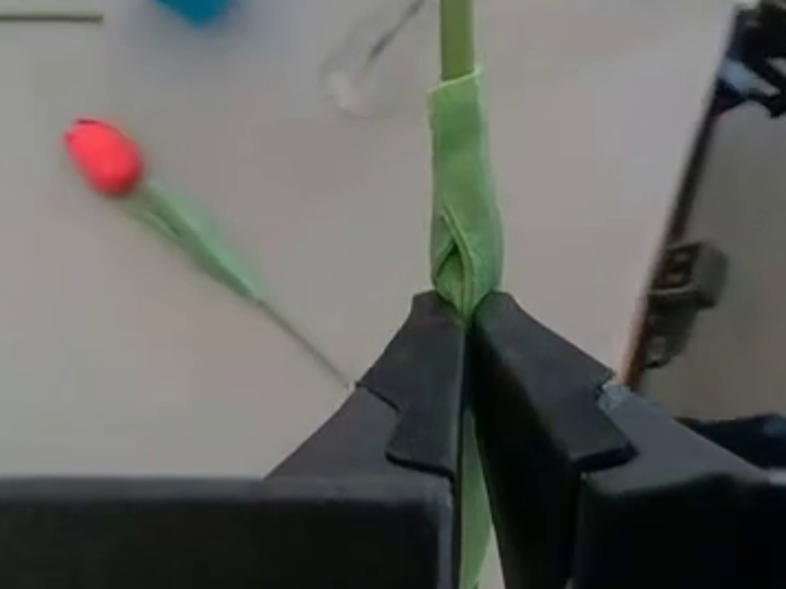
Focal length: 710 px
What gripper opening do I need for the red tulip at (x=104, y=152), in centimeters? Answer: 3.1 centimeters, roughly.
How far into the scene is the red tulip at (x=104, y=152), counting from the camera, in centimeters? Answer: 41.2 centimeters.
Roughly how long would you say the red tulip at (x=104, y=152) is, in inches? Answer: around 1.9 inches
